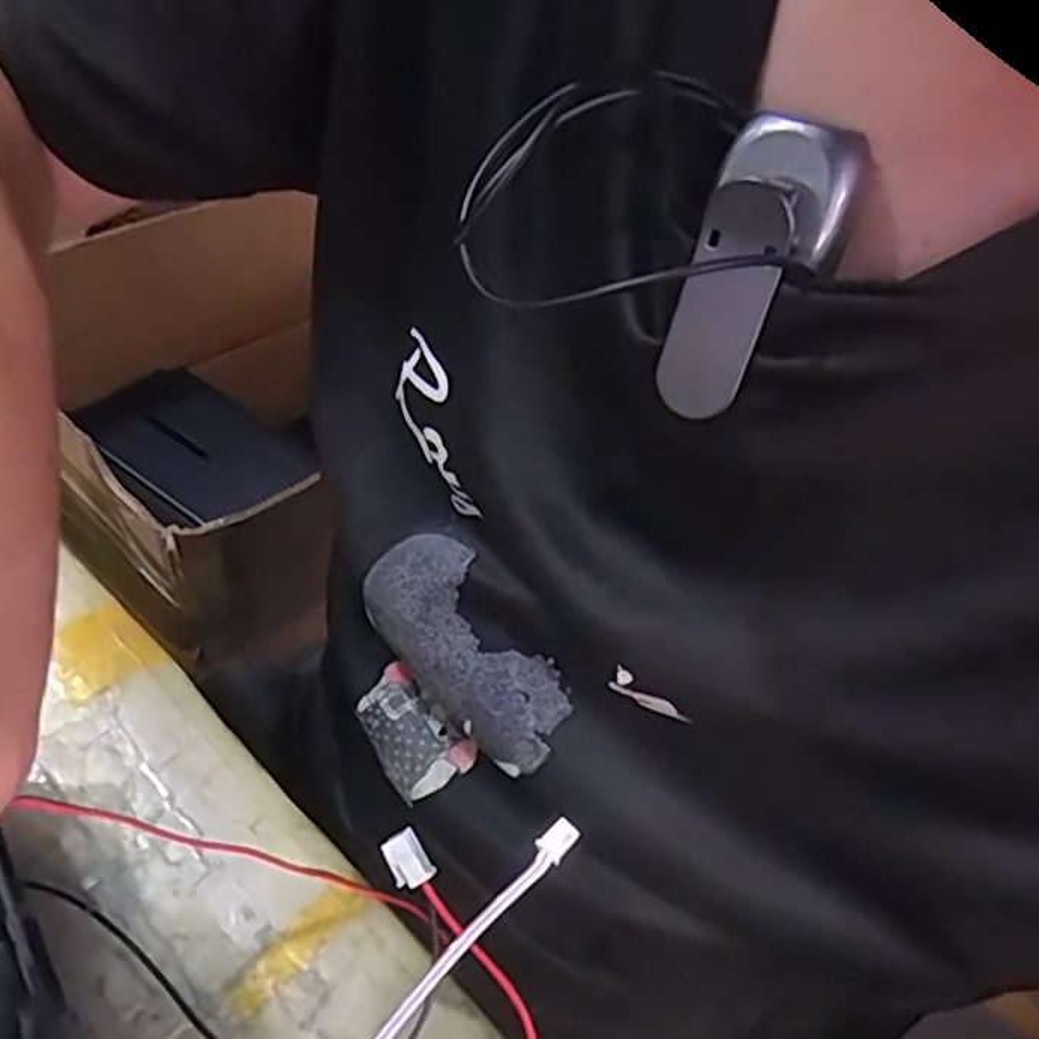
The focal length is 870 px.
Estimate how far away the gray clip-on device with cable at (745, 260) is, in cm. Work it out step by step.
Edges: (803, 118), (704, 420)
Real span ≈ 5.9 cm
Apparent span = √((803 - 704)² + (420 - 118)²) = 318 px
Distance from the camera = focal length × real span / apparent span = 870 × 5.9 / 318 = 16.1 cm
